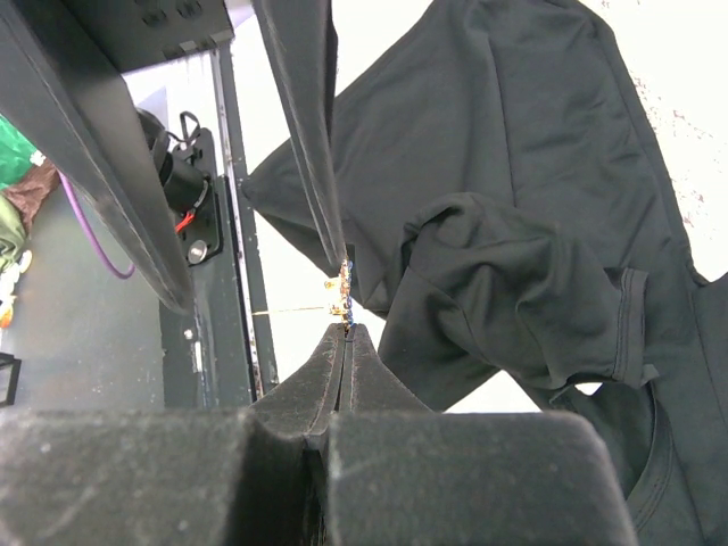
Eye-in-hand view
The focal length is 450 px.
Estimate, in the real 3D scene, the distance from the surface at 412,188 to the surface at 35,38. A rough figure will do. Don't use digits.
Three hundred sixty millimetres
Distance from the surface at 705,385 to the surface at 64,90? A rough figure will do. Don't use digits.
Three hundred forty-nine millimetres
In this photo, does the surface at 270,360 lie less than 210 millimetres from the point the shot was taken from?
No
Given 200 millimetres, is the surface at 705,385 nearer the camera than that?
No
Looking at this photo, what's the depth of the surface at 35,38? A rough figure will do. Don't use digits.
Eighty-three millimetres
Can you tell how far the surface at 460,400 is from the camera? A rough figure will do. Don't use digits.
Three hundred fifty-six millimetres
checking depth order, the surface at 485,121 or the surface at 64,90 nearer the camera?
The surface at 64,90
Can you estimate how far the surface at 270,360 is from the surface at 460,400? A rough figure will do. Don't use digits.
Two hundred four millimetres
